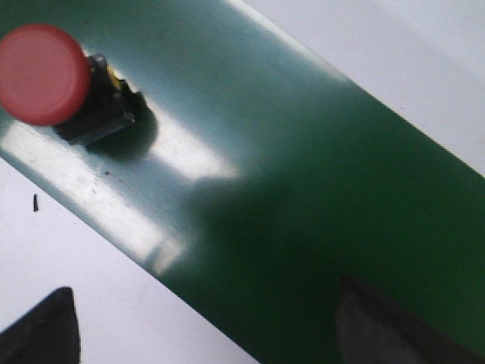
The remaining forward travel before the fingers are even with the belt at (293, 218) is 0.114 m.
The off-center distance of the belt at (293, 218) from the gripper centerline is 0.044 m right.
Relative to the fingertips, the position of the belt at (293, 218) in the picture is higher.
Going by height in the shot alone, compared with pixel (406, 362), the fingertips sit higher.
